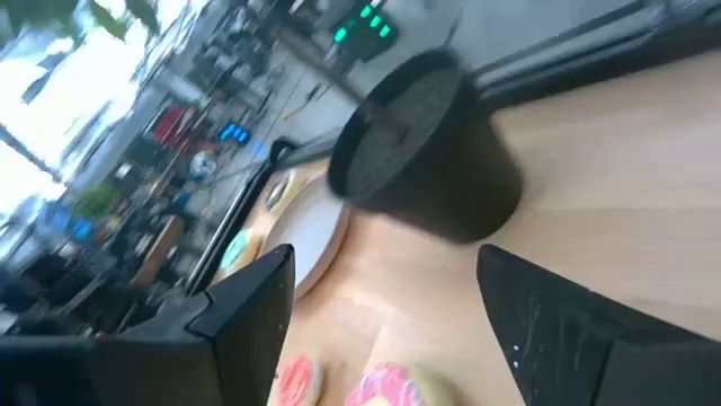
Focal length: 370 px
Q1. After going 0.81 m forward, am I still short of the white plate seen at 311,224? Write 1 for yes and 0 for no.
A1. 0

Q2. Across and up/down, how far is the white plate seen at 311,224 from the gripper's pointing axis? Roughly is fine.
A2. Left 0.08 m and down 0.14 m

